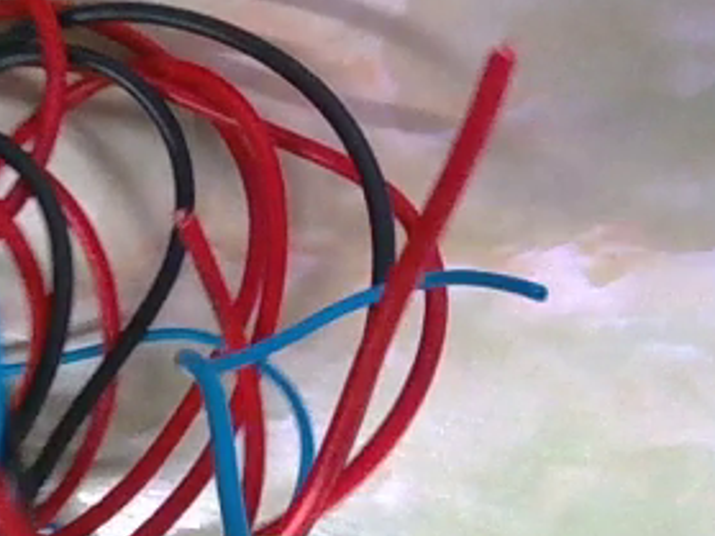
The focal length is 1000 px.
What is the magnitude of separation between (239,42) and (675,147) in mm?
71

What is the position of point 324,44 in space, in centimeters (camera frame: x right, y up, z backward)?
(-0.5, 3.6, -15.9)

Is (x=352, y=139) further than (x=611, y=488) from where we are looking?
No

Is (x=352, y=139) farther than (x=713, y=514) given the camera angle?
No

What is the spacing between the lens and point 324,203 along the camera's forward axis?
0.164m

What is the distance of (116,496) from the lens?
0.162 m

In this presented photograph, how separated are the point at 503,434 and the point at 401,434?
0.020 metres

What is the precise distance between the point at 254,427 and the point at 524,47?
7.4cm

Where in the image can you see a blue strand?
(224, 457)

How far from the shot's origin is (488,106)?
15.9cm

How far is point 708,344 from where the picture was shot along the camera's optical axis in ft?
0.559

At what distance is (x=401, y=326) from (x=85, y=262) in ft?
0.176

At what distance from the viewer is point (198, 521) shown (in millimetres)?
174

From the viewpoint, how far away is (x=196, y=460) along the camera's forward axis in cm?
17.2

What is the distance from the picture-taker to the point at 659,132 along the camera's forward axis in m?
0.163

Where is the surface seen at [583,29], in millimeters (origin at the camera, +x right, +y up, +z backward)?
(35, 37, -160)

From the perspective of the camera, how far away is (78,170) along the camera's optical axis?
0.162 metres
